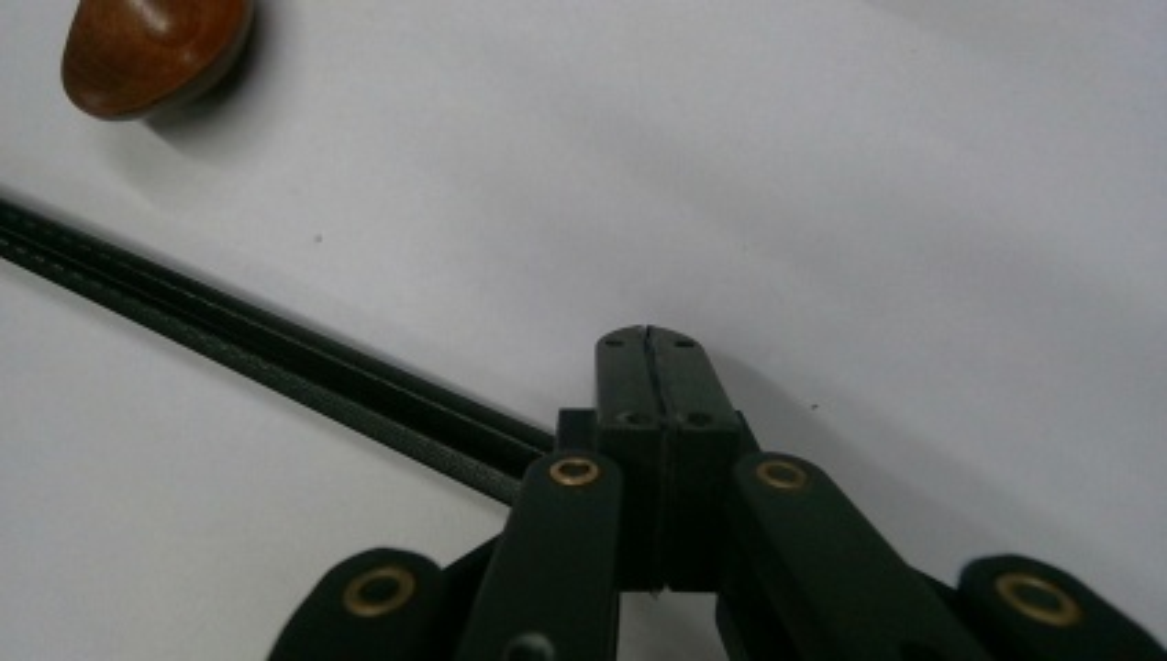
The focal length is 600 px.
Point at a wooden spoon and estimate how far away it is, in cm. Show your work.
Position in the image: (152, 48)
Opposite edges: (64, 59), (235, 59)
Apparent size = 235 - 64 = 171 px
Real size ≈ 3.6 cm
Depth = focal length · real size / apparent size = 600 · 3.6 / 171 = 12.6 cm
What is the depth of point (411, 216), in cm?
12.7
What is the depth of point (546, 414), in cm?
10.3
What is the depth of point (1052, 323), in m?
0.108
